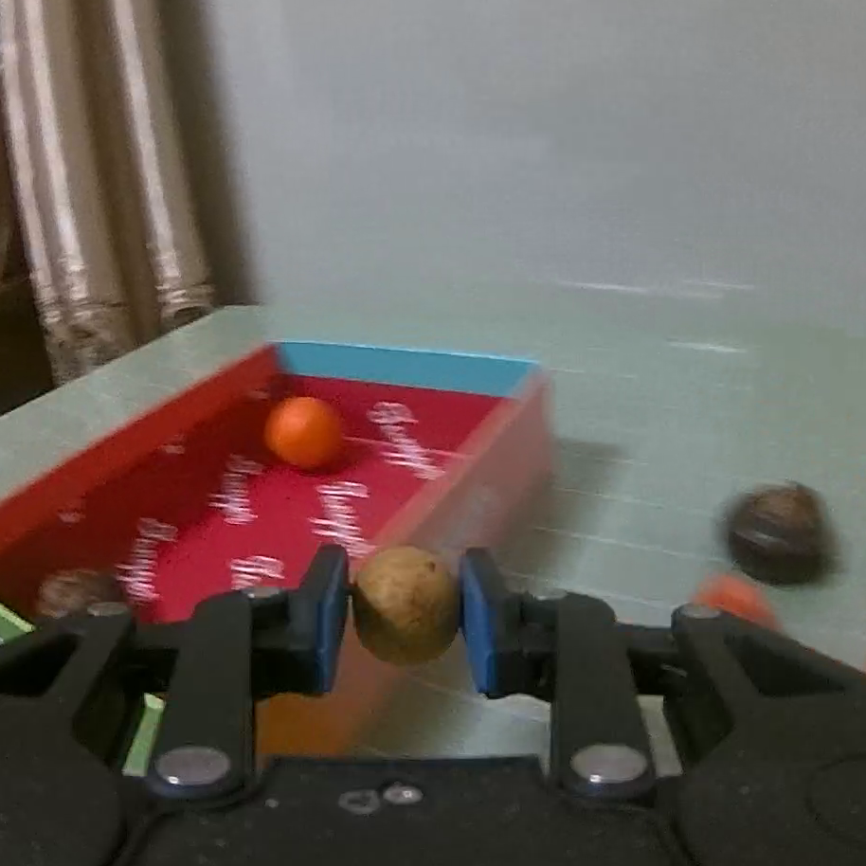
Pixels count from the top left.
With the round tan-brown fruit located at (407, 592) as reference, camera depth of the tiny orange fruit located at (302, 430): farther.
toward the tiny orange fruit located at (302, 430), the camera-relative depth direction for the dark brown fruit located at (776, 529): farther
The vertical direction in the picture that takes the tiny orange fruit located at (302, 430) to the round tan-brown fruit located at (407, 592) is down.
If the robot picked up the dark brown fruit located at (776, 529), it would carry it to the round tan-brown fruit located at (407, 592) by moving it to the left in the frame.
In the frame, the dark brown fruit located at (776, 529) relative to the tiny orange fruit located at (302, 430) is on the right.
